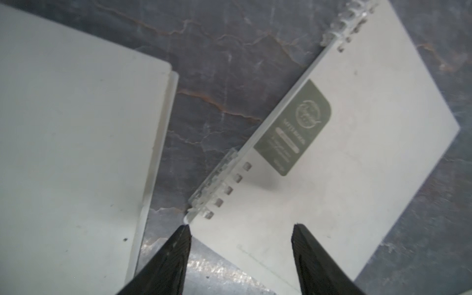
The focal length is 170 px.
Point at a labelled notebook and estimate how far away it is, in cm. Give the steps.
Location: (358, 153)
Opposite edges: (245, 272), (420, 57)
Size in the image = √((420 − 245)² + (272 − 57)²) = 277 px
True size ≈ 22.7 cm
Depth = focal length × true size / size in the image = 170 × 22.7 / 277 = 13.9 cm
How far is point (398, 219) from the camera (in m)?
0.159
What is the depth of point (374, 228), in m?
0.153
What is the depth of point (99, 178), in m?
0.099
